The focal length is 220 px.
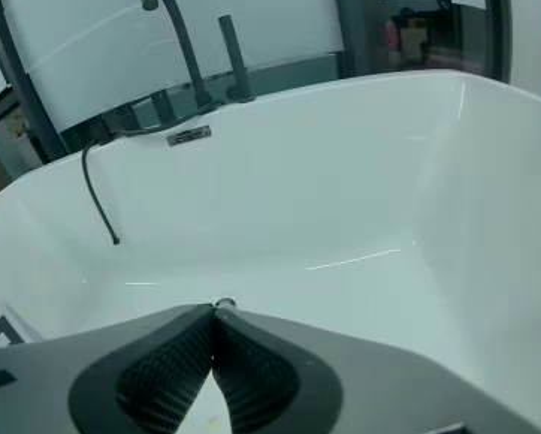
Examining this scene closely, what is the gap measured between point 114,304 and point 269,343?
27.74 inches

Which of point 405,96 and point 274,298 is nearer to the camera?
point 405,96

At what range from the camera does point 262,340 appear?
7.8 cm

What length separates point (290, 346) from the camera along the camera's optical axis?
7.4 cm

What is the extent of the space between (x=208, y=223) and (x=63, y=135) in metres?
0.90

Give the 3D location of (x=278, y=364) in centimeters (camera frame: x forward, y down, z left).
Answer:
(6.9, 4.8, -0.4)

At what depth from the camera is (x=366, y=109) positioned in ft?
1.35

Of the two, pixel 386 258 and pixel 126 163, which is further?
pixel 386 258

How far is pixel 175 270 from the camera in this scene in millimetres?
591

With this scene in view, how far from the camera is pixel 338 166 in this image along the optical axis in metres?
0.47

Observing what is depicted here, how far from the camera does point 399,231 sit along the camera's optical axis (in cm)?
54.5

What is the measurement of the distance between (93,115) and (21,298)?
2.387ft

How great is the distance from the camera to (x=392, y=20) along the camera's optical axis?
0.55 metres

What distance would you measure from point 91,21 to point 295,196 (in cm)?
91.0

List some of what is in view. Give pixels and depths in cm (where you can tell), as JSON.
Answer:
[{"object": "dark curved tap", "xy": [184, 41], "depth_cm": 35.6}, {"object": "hose", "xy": [94, 199], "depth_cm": 46.4}, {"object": "tub", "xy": [519, 220]}]

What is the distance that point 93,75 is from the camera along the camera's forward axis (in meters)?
0.58

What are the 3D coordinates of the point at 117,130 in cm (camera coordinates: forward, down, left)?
(41.7, -19.8, 34.6)
